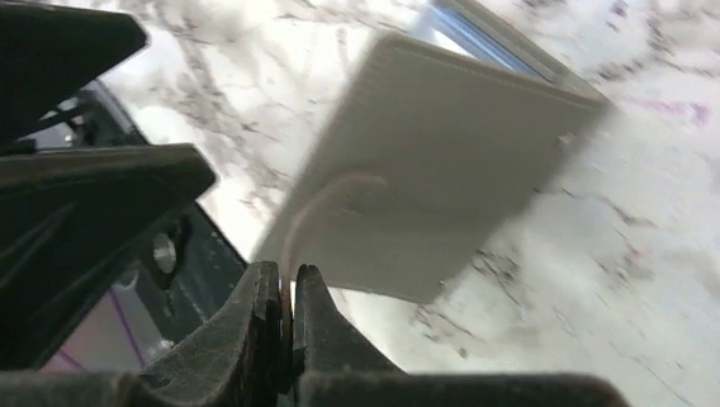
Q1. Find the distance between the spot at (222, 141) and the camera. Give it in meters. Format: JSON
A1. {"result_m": 0.336}

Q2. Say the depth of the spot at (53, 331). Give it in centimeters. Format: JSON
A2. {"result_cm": 13.9}

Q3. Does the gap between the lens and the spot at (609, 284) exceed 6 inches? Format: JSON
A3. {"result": true}

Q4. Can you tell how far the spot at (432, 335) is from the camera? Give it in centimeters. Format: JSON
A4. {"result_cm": 24.6}

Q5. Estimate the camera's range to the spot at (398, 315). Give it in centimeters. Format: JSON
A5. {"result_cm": 25.7}

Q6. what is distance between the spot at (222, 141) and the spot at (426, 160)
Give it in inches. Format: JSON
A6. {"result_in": 7.7}

